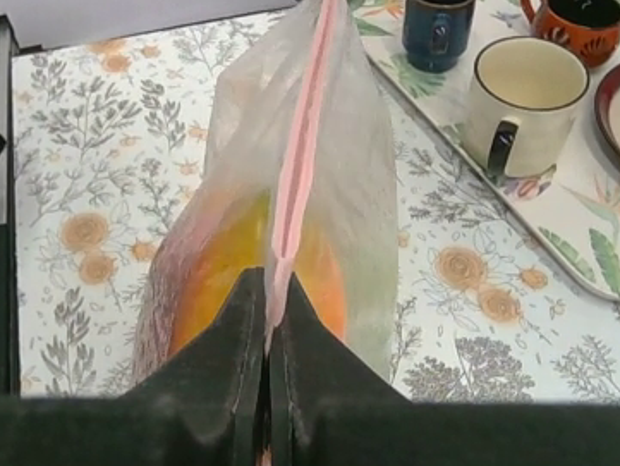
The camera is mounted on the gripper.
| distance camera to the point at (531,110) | 20.1 inches |
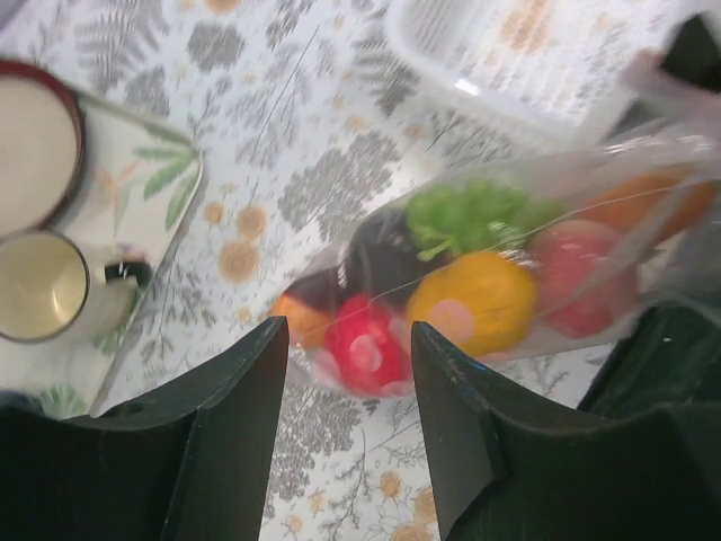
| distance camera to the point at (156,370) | 16.5 inches |
